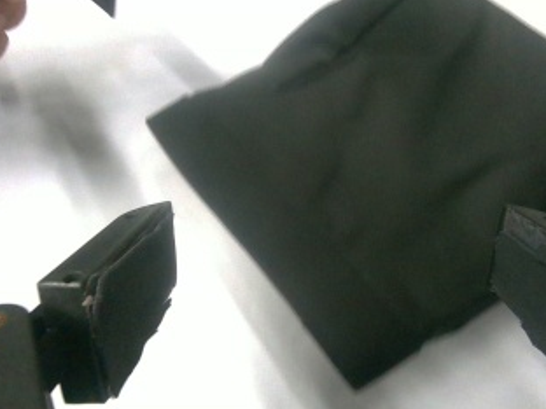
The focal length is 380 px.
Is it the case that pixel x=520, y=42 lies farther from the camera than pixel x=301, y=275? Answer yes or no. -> Yes.
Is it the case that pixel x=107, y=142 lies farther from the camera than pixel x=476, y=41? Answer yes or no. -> Yes.
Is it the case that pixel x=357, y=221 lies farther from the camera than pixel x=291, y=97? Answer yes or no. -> No.
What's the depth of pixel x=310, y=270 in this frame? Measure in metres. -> 0.160
